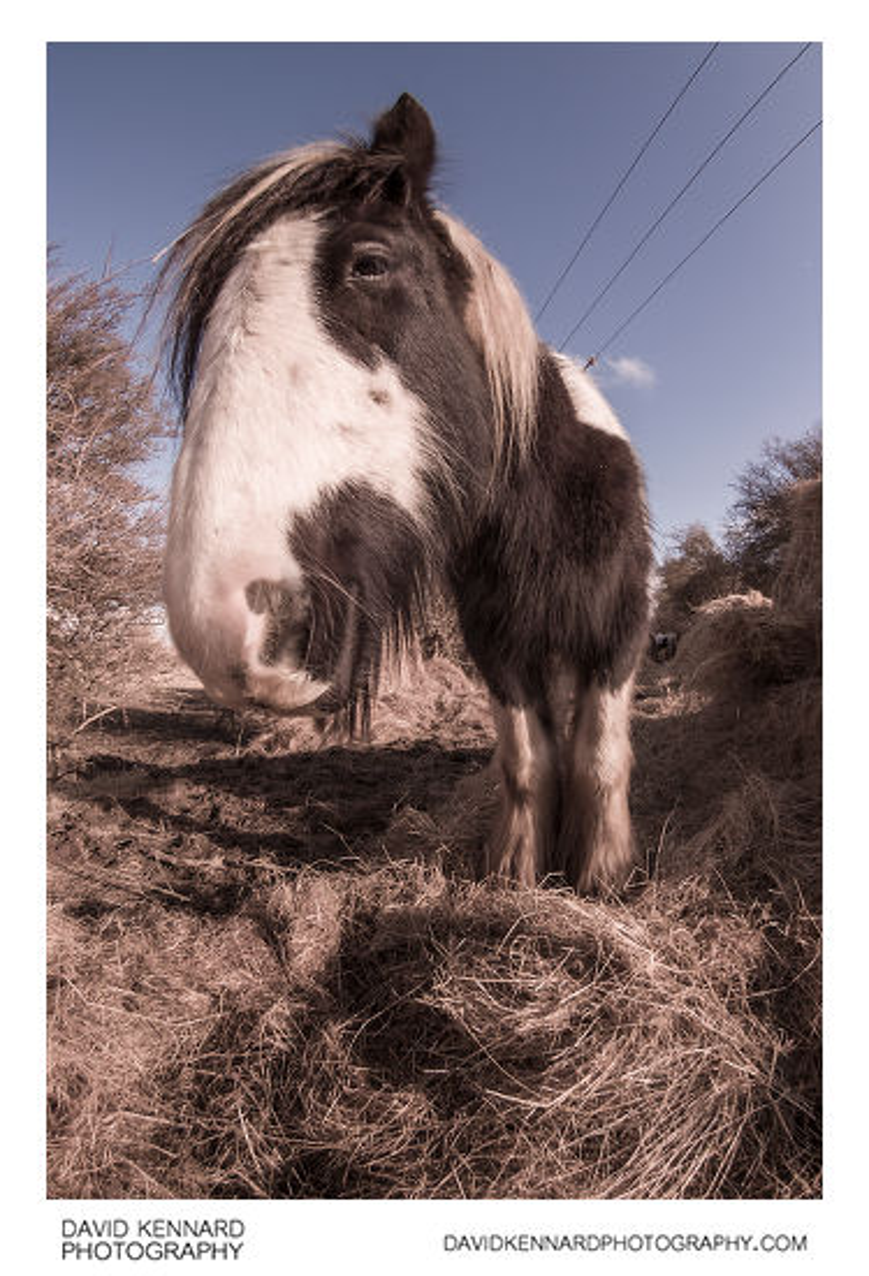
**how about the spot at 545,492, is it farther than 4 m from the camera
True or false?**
false

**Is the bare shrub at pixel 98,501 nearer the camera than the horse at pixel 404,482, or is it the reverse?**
the horse

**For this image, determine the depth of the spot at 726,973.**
approximately 1.55 m

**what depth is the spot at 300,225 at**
approximately 1.35 m

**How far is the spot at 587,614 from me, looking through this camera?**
approximately 1.95 m

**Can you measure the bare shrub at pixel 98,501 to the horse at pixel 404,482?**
approximately 2.40 m

